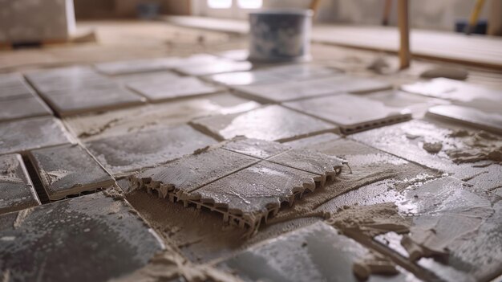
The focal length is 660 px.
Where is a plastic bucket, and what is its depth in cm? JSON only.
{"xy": [280, 35], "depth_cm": 223.7}
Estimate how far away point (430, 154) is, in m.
1.31
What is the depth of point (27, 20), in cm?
275.4
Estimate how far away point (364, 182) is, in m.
1.19
